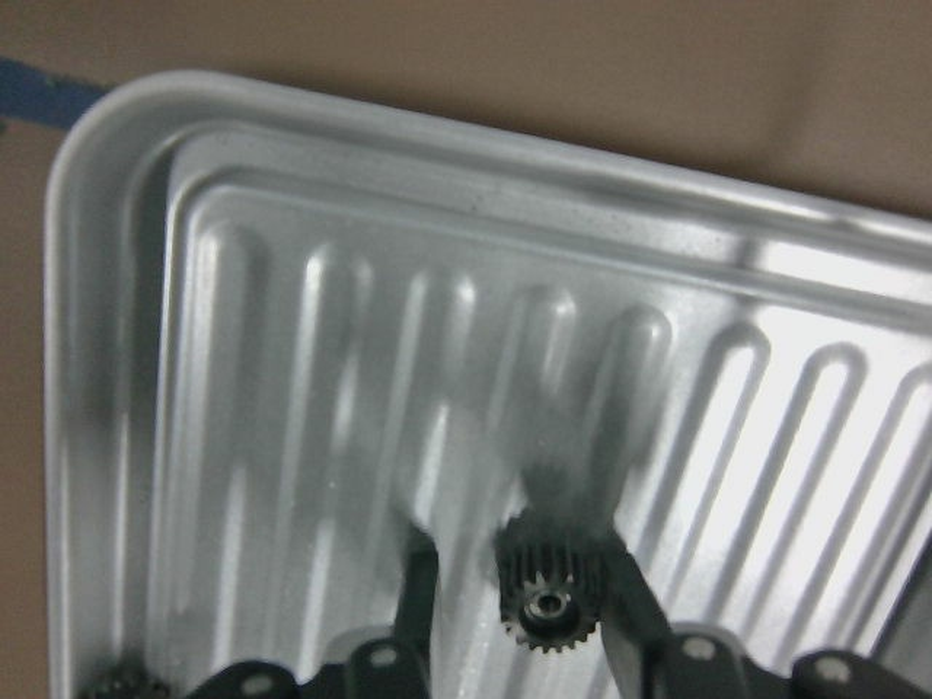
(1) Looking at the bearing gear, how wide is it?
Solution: 0.022 metres
